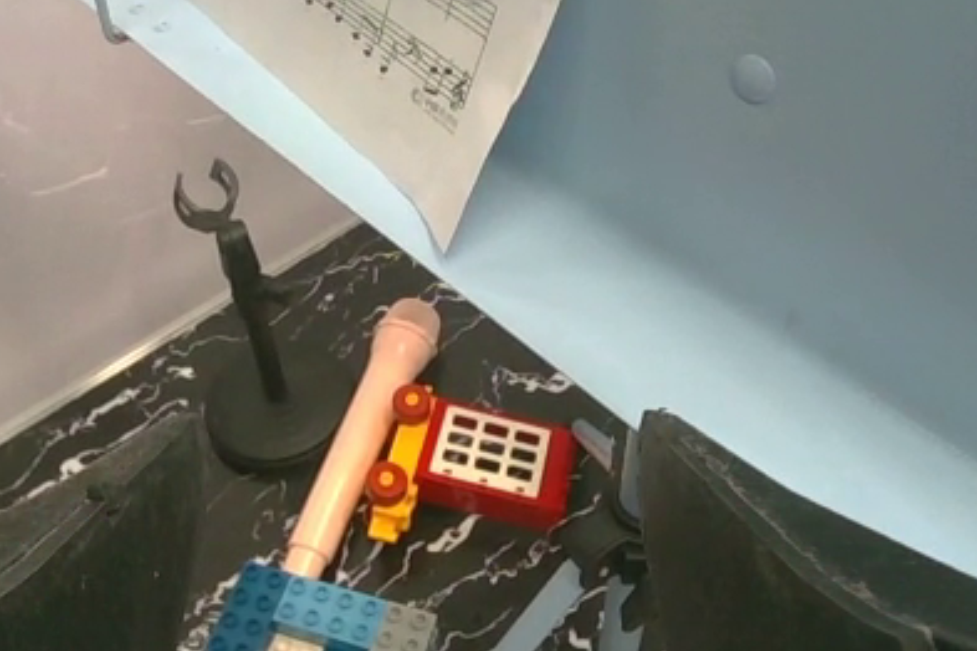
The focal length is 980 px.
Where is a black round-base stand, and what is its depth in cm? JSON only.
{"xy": [259, 433], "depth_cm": 71.2}
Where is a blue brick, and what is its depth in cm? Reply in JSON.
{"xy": [319, 612], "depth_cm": 59.2}
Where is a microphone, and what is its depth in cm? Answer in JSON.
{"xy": [408, 329], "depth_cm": 73.3}
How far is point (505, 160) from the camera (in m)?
0.22
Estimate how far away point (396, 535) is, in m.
0.63
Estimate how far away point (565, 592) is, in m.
0.38
